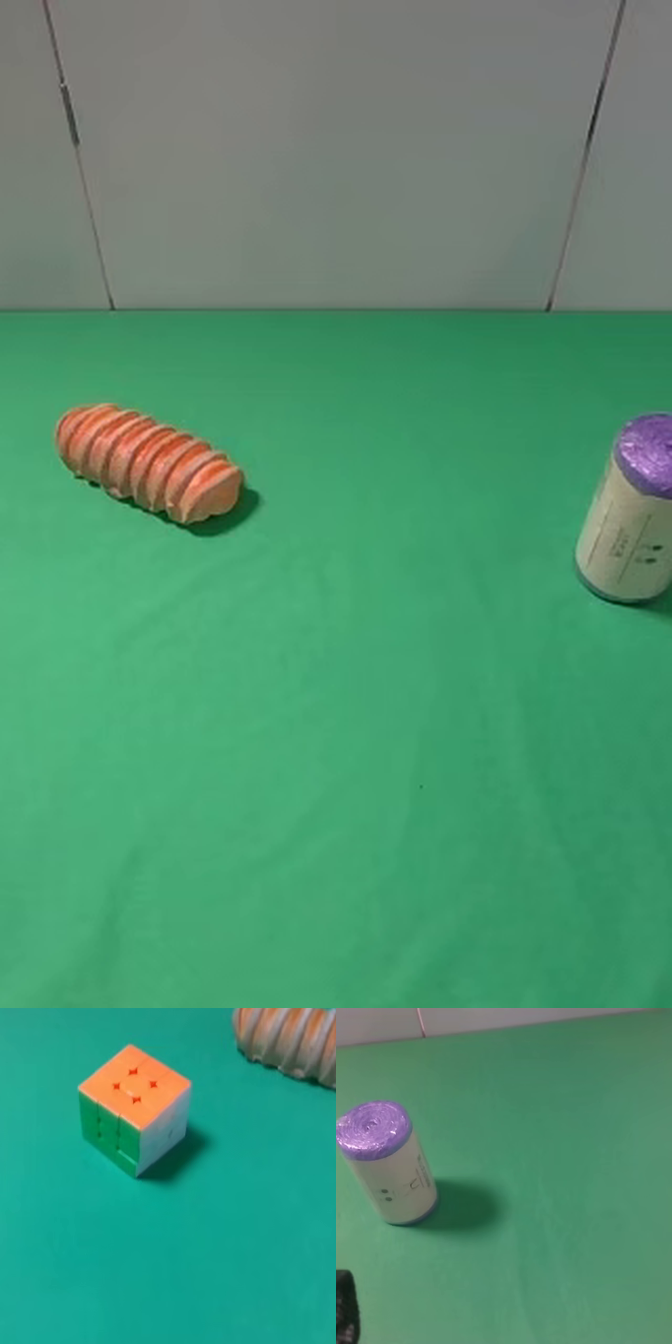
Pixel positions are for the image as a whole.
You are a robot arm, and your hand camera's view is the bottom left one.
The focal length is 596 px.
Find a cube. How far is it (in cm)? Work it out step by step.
Location: (133, 1107)
Edge pixels: (93, 1145), (177, 1072)
Apparent span = sqrt((177 - 93)^2 + (1145 - 1072)^2) = 111 px
Physical span: about 8.0 cm
Distance from the camera = focal length * physical span / apparent span = 596 * 8.0 / 111 = 43.0 cm
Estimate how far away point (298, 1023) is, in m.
0.472
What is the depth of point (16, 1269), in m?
0.395
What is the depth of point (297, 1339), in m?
0.378
